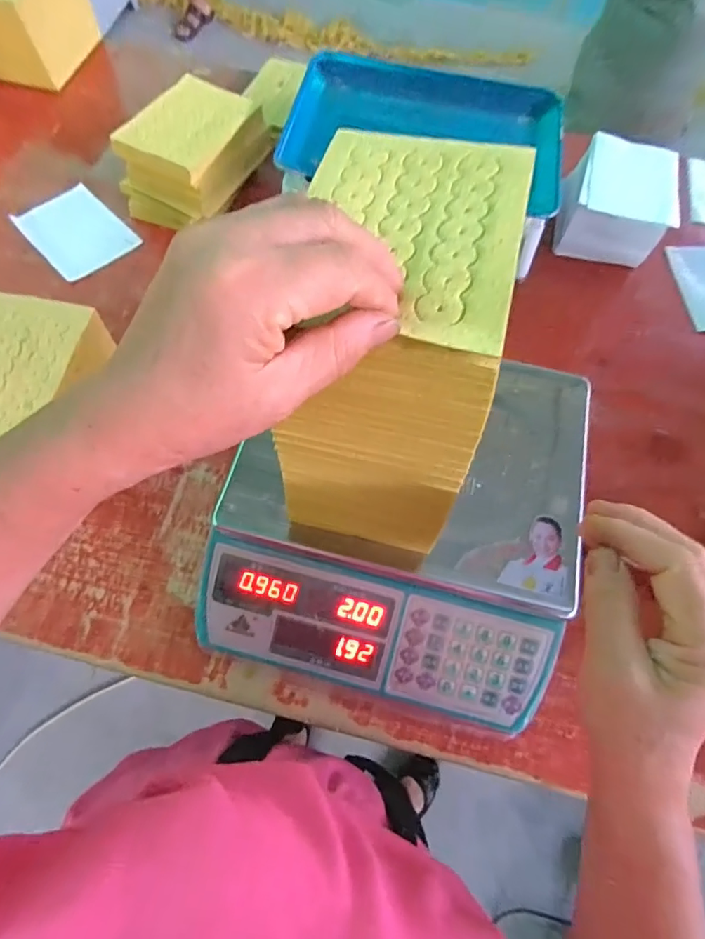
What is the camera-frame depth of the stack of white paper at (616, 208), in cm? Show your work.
Opposite edges: (614, 135), (614, 265)
Real span across the line of sight ≈ 17.3 cm
Span in the image = 265 - 135 = 130 px
Focal length ≈ 490 px
Distance from the camera = focal length · real span / span in the image = 490 · 17.3 / 130 = 65.2 cm
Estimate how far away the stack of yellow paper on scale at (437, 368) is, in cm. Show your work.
Opposite edges: (427, 138), (362, 540)
Real span across the line of sight ≈ 26.4 cm
Span in the image = √((427 - 362)² + (540 - 138)²) = 407 px
Distance from the camera = focal length · real span / span in the image = 490 · 26.4 / 407 = 31.8 cm
